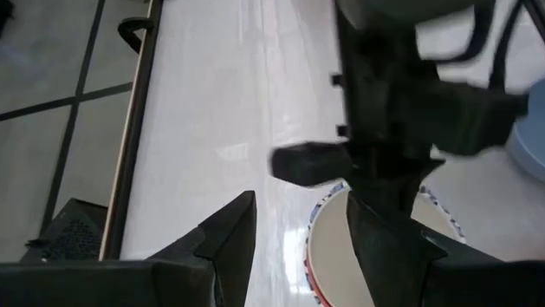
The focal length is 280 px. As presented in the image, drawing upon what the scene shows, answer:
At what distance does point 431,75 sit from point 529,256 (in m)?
0.308

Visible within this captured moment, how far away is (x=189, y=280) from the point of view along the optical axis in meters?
0.047

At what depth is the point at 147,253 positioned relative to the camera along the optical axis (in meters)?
0.470

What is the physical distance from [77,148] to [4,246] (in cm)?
66.2

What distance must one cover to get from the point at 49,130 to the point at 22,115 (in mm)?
360

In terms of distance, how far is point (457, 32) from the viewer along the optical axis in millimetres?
475

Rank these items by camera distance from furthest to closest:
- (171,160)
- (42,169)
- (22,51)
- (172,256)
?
(22,51) > (42,169) > (171,160) > (172,256)

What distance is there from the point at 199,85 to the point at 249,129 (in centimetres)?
16.4

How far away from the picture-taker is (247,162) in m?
0.490

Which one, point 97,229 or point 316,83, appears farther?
point 97,229

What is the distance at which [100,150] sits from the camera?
1.718 metres

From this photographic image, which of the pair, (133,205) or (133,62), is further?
(133,62)

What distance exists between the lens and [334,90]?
0.497 meters

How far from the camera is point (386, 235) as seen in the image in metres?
0.074

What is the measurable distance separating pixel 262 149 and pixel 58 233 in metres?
0.790

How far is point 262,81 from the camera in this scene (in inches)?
21.53

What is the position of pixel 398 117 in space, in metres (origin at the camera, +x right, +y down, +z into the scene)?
(0.075, -0.022, 0.167)

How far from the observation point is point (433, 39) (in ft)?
1.581

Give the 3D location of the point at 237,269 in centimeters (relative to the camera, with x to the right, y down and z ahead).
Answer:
(-1.0, 3.2, 7.8)

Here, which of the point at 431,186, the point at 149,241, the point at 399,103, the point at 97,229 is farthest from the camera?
the point at 97,229

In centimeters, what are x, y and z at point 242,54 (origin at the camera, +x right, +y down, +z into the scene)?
(-6.3, -20.7, 58.7)

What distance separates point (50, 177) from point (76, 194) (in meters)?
0.275

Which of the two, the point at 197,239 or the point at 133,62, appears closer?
the point at 197,239
